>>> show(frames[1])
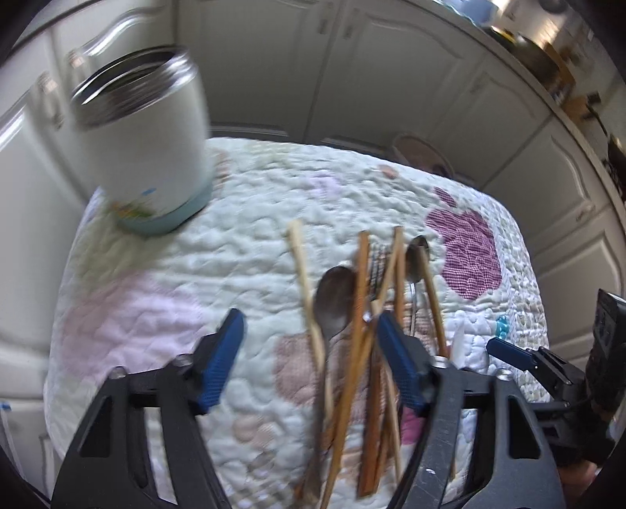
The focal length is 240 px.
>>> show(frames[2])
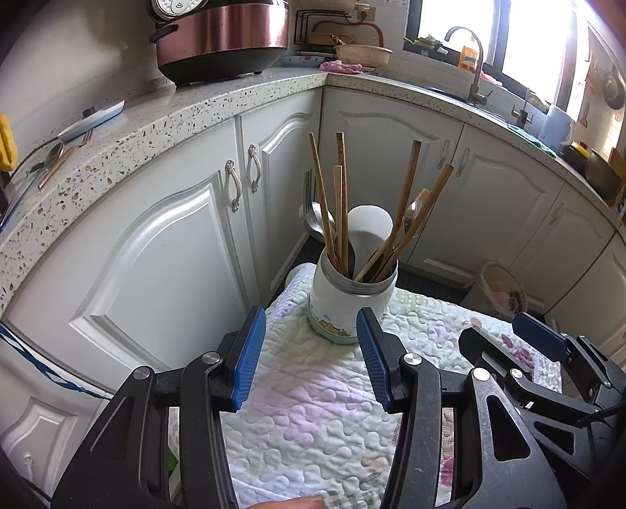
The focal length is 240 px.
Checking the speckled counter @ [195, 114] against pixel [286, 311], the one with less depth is the speckled counter @ [195, 114].
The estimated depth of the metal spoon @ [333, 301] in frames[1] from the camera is 17 centimetres.
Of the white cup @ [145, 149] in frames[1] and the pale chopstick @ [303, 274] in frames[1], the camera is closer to the white cup.
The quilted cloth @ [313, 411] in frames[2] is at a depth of 25 centimetres.
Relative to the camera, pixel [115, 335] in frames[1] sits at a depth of 13 centimetres.
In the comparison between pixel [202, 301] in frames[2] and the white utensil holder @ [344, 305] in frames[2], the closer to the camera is the white utensil holder @ [344, 305] in frames[2].
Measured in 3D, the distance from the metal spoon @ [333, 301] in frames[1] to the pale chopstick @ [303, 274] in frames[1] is 3 centimetres.
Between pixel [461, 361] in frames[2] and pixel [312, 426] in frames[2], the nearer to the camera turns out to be pixel [312, 426] in frames[2].
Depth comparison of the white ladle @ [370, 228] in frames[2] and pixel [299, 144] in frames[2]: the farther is pixel [299, 144] in frames[2].
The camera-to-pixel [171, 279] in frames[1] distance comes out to 16 centimetres.
